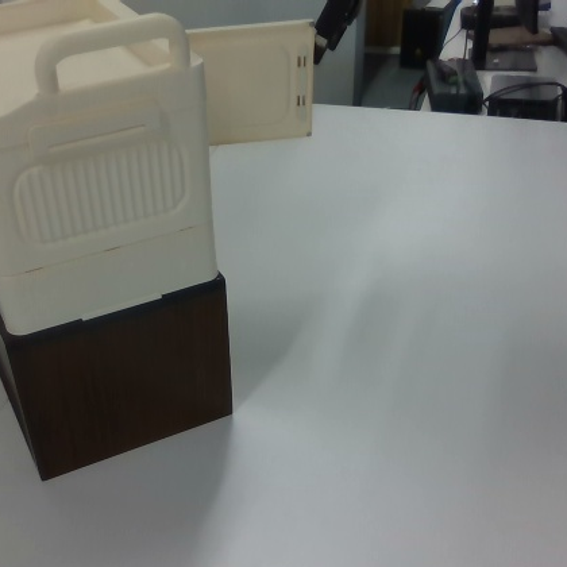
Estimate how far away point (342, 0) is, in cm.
102.7
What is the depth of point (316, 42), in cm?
107.5
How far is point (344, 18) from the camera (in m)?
1.064
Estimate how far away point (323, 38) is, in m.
1.069
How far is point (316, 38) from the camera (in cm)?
107.3
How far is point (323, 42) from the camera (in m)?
1.072
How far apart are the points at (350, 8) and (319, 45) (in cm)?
6.0
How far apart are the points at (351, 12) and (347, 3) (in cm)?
4.1
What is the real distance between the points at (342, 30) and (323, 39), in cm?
10.0
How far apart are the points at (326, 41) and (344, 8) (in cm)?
5.2
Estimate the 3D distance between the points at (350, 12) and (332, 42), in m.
0.101
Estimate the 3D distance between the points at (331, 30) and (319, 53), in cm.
4.2
